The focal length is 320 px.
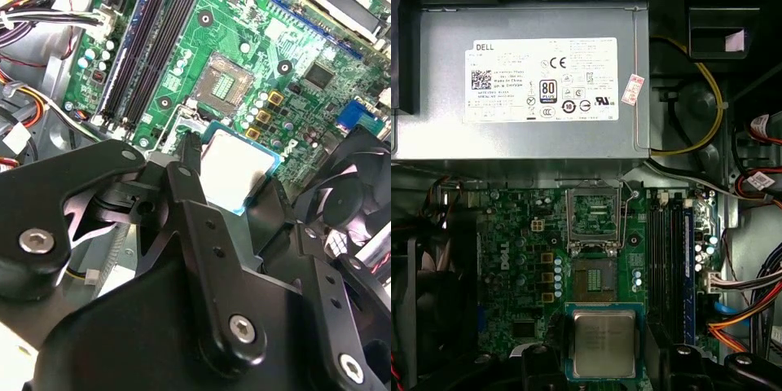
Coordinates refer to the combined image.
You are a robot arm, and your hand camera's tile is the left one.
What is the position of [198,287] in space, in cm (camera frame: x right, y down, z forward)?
(0.1, 2.0, 7.1)

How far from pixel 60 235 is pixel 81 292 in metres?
0.242

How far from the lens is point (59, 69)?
276 mm

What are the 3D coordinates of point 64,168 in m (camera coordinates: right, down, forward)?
(-0.036, -0.007, 0.089)

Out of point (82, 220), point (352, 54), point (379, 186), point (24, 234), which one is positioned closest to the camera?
point (24, 234)

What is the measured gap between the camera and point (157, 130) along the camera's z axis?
29.6 cm

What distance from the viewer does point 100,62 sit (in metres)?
0.259

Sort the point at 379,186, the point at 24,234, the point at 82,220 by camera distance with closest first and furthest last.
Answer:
the point at 24,234
the point at 82,220
the point at 379,186

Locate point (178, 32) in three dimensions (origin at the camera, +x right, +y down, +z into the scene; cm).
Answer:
(-1.3, -12.8, 25.1)

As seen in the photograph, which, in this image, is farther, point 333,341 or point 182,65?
point 182,65

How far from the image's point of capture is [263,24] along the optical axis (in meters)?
0.248

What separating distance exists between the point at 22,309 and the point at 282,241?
93mm

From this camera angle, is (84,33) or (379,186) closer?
(379,186)

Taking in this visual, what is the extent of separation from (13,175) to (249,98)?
0.766 ft

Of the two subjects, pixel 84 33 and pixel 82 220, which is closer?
pixel 82 220

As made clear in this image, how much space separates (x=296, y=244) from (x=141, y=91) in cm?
20.7

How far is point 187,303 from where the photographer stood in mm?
72

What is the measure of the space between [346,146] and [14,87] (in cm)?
26.0

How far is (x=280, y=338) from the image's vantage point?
7.5 cm

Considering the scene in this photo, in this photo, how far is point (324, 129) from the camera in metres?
0.290

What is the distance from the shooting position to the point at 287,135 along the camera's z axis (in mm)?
296

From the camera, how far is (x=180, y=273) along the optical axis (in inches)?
3.09

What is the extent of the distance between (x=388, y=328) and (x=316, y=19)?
191 mm
